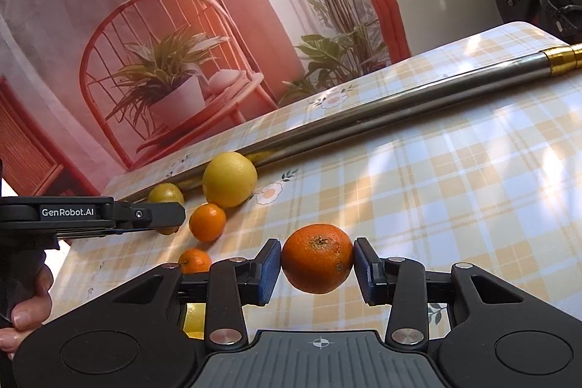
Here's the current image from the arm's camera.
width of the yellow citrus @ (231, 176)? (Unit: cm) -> 5.5
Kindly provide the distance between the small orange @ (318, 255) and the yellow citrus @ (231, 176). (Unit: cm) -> 19.4
